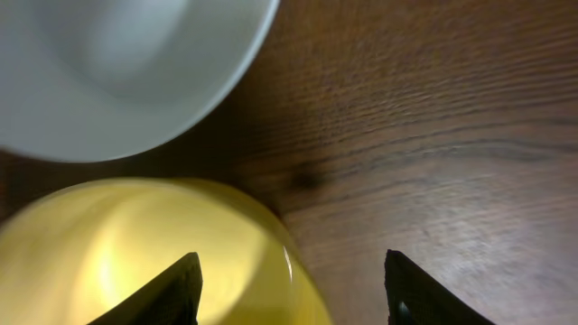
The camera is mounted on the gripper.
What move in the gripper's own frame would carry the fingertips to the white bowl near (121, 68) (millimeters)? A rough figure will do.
Should be 69 millimeters left, 56 millimeters up and 55 millimeters forward.
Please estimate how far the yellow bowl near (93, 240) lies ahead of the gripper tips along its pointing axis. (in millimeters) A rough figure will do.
Close to 31 millimeters.
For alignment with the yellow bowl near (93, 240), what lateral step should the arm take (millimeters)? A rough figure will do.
Close to 86 millimeters left.
